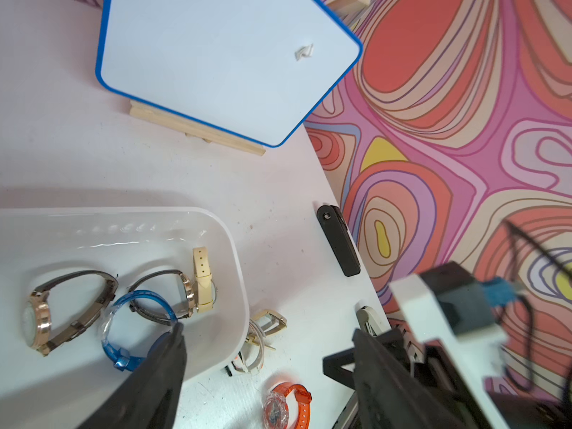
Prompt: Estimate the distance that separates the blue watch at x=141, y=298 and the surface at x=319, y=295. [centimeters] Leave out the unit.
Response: 31.4

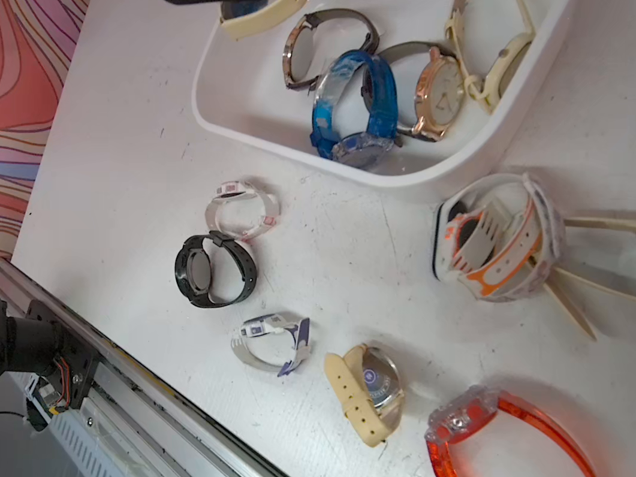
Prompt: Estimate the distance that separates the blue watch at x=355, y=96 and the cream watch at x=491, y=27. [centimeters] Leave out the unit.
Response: 9.3

